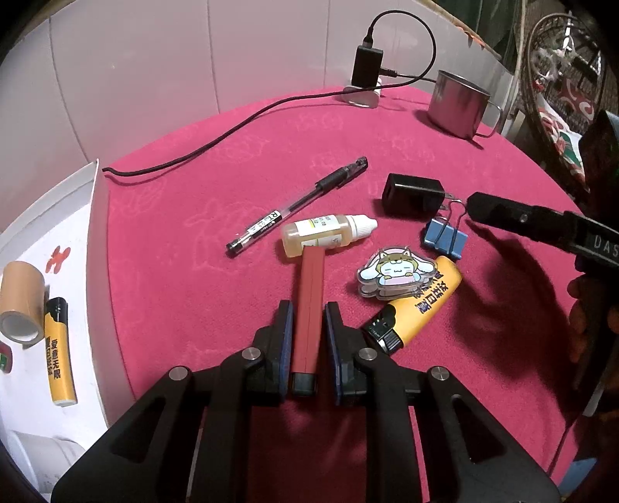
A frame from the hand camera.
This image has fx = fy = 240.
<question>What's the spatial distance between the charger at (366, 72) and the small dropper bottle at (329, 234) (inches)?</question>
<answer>11.2 inches</answer>
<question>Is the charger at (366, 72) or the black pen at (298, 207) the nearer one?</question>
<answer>the black pen</answer>
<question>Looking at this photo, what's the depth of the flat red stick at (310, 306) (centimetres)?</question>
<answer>11.3 centimetres</answer>
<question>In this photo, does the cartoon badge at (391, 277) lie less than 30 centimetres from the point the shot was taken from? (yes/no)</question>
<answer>yes</answer>
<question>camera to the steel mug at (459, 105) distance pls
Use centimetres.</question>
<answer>23.6 centimetres</answer>
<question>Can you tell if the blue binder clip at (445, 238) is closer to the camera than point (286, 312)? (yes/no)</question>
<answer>no</answer>
